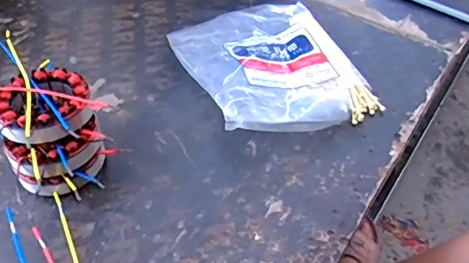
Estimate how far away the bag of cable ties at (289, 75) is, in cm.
57.1
